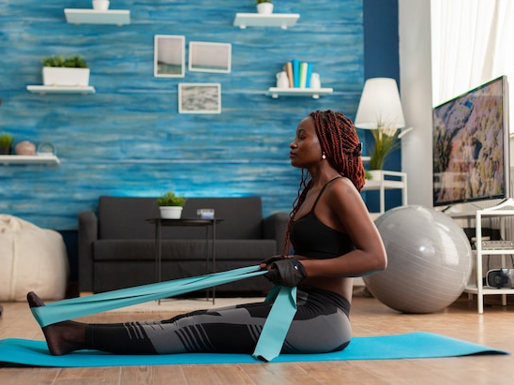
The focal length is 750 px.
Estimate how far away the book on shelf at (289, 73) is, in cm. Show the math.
Opposite edges: (288, 61), (290, 88)
Actual size ≈ 23.4 cm
Size in pixels = sqrt((290 - 288)^2 + (88 - 61)^2) = 27 px
Distance from the camera = focal length * actual size / size in pixels = 750 * 23.4 / 27 = 650.0 cm
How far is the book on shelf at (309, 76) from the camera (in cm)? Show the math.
Opposite edges: (310, 63), (307, 88)
Actual size ≈ 22.0 cm
Size in pixels = sqrt((310 - 307)^2 + (88 - 63)^2) = 25 px
Distance from the camera = focal length * actual size / size in pixels = 750 * 22.0 / 25 = 660.0 cm
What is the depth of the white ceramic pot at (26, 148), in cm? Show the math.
Opposite edges: (14, 148), (36, 147)
Actual size ≈ 17.6 cm
Size in pixels = sqrt((36 - 14)^2 + (148 - 147)^2) = 22 px
Distance from the camera = focal length * actual size / size in pixels = 750 * 17.6 / 22 = 600.0 cm
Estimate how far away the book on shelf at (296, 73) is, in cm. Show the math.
Opposite edges: (295, 58), (296, 87)
Actual size ≈ 25.2 cm
Size in pixels = sqrt((296 - 295)^2 + (87 - 58)^2) = 29 px
Distance from the camera = focal length * actual size / size in pixels = 750 * 25.2 / 29 = 651.7 cm
